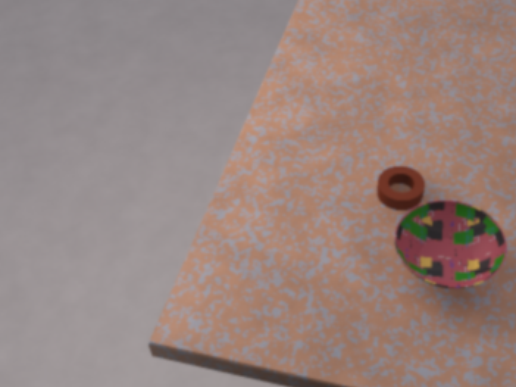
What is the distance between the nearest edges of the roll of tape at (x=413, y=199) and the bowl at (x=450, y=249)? Approx. 1.2 inches
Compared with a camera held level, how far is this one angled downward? Approx. 48°
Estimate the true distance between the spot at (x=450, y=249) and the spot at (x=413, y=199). Approx. 3.1 inches
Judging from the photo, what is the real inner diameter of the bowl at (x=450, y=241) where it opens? Approx. 4.8 inches
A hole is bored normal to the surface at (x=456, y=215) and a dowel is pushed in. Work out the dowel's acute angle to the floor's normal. Approx. 50°
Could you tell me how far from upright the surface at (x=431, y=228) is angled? Approx. 48°
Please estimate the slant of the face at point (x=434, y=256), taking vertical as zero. Approx. 90°
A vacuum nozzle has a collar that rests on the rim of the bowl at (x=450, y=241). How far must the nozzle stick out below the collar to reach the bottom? Approx. 1.3 inches
